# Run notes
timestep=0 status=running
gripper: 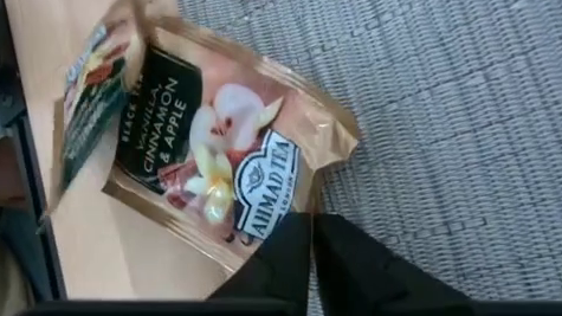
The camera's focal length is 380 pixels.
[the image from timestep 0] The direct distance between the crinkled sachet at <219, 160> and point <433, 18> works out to 2.8 in.
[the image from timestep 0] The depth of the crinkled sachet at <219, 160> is 4.6 in.
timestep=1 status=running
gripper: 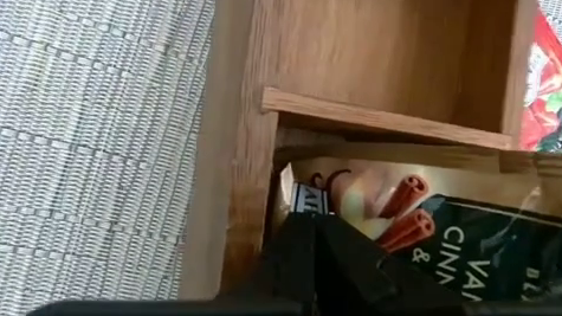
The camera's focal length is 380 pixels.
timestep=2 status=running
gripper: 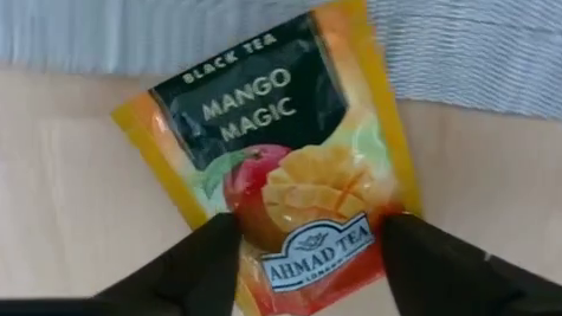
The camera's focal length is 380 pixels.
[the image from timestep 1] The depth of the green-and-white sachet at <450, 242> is 3.8 in.
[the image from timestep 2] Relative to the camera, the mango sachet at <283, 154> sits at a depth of 3.5 in.
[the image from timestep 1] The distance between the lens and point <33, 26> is 4.0 in.
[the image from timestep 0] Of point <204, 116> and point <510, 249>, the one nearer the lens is point <510, 249>.
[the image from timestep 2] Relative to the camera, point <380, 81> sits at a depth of 3.3 in.
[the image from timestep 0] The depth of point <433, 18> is 3.7 in.
